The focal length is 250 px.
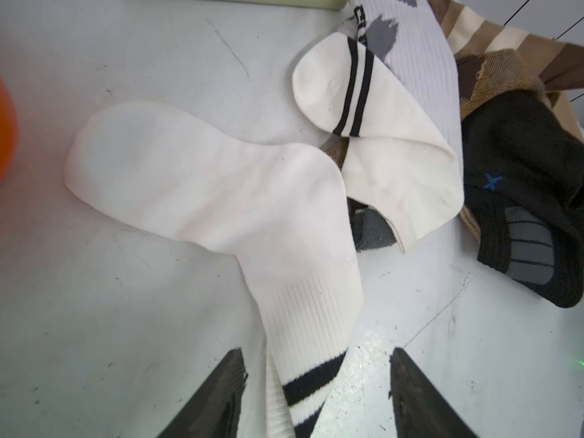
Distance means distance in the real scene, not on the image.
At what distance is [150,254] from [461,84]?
10.30 inches

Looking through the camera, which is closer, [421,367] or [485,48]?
[421,367]

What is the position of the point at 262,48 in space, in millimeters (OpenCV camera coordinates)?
(-23, -128, 199)

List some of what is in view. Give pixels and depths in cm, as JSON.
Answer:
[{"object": "long white sock", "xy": [211, 189], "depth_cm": 16.4}, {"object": "grey-marked white sock", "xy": [415, 37], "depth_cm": 19.0}]

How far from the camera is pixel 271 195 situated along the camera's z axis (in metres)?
0.16

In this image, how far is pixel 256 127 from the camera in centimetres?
18.2

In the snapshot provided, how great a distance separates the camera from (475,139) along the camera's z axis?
19.7 centimetres

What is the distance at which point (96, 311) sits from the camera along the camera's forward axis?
13.7 cm

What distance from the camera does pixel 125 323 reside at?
0.455ft

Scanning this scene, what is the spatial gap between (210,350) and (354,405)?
95mm

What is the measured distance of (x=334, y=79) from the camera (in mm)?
200

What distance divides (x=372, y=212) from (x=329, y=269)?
51mm

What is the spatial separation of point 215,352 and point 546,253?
0.23 m

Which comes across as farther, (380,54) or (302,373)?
(380,54)

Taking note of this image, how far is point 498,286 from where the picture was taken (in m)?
0.20

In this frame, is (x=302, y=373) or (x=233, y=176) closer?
(x=302, y=373)

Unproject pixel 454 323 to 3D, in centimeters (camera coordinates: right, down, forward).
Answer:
(12.5, 7.5, 18.1)

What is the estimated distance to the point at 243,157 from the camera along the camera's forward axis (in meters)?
0.17
